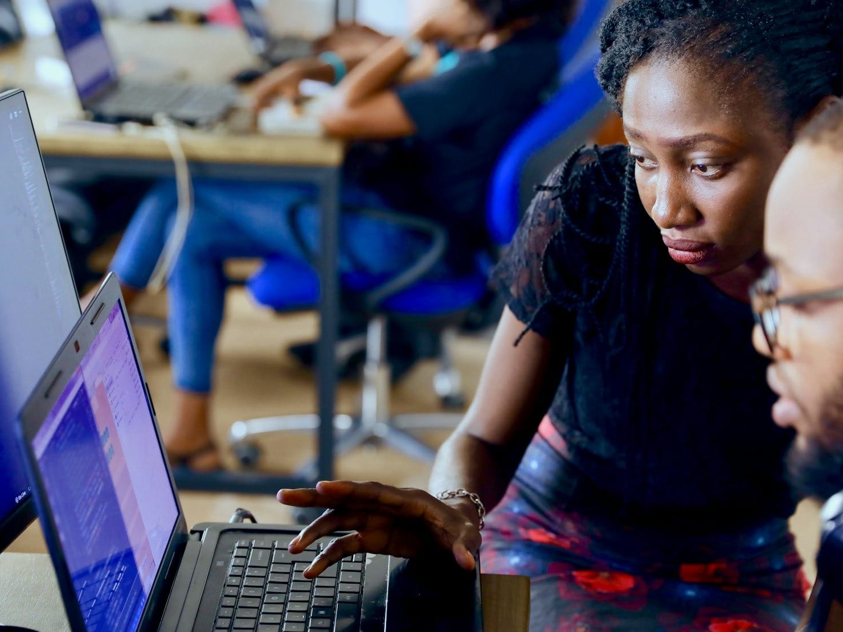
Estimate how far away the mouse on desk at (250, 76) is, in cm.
265.2
